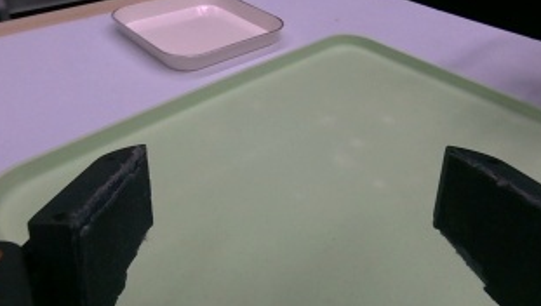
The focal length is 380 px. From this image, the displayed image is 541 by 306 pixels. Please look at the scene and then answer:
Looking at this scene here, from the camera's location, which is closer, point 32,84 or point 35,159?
point 35,159

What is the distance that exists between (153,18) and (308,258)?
362 millimetres

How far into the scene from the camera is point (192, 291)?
0.624ft

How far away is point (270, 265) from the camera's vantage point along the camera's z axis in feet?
0.67

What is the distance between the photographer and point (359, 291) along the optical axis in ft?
0.65

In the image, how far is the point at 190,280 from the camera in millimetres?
194

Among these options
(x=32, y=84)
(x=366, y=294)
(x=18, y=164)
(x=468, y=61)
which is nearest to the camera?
(x=366, y=294)

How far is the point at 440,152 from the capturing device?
0.950 ft

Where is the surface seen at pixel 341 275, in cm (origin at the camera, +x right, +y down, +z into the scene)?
(3.8, 6.5, 20.4)

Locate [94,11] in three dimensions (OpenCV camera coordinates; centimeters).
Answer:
(-24.4, -19.7, 51.1)

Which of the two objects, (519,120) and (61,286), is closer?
(61,286)

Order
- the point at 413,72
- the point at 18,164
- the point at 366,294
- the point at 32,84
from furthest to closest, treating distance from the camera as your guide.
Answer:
the point at 413,72, the point at 32,84, the point at 18,164, the point at 366,294

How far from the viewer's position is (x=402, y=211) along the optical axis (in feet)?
0.79

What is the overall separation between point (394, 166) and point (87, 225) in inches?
9.48

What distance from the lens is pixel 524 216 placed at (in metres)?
0.06

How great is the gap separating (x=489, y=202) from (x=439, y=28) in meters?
0.48

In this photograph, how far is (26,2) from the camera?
4.901 feet

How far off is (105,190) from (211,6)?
18.21 inches

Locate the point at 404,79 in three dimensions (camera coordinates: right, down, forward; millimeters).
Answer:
(131, -73, 372)

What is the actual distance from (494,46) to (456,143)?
23.1 centimetres

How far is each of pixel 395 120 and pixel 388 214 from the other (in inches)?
4.15

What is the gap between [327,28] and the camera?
1.514 ft
